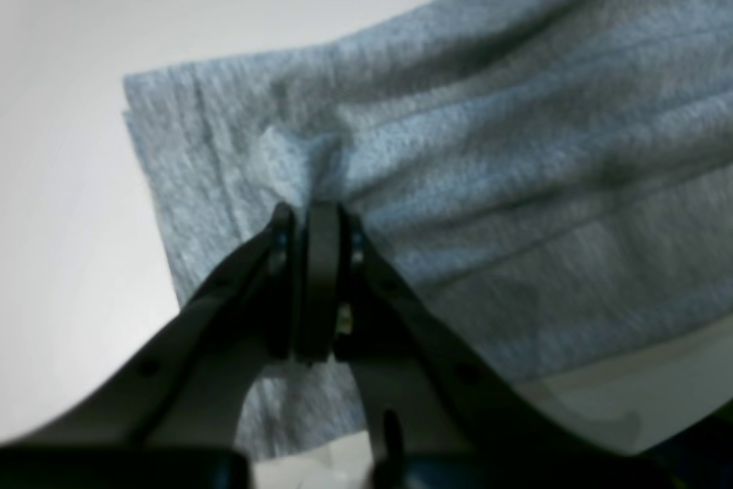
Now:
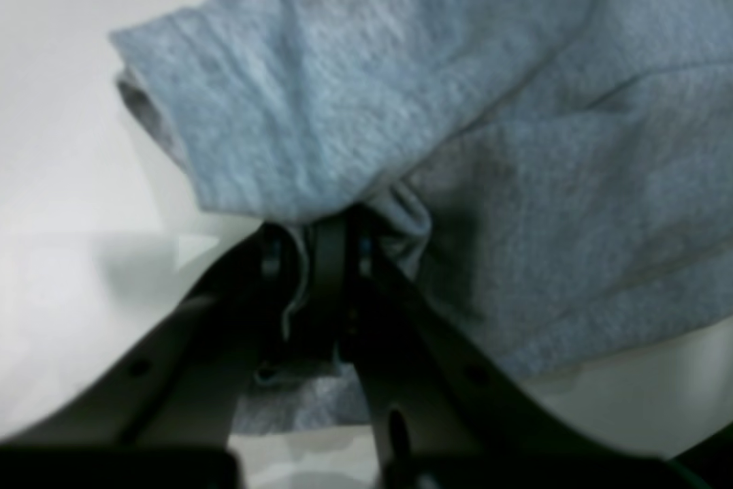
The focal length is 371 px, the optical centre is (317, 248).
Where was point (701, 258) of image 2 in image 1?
out of view
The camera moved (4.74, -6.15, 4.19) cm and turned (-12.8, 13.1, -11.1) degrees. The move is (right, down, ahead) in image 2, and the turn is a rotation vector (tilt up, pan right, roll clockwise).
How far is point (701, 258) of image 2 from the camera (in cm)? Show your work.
Same point in image 1: out of view, so can't triangulate
Depth by eye ≈ 14.4 cm
